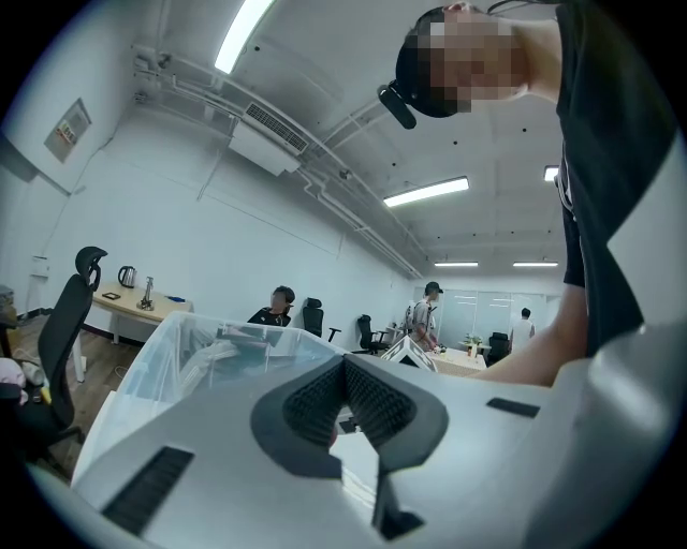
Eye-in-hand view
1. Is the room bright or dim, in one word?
Bright
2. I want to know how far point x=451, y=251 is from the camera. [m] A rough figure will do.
5.0 m
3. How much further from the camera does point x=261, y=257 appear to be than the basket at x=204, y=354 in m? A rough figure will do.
1.9 m
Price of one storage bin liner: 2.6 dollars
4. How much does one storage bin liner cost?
2.6 dollars
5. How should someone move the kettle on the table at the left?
Lift it by its handle and keep it upright, in case it holds hot water.
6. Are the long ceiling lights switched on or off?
The ceiling lights are switched on.
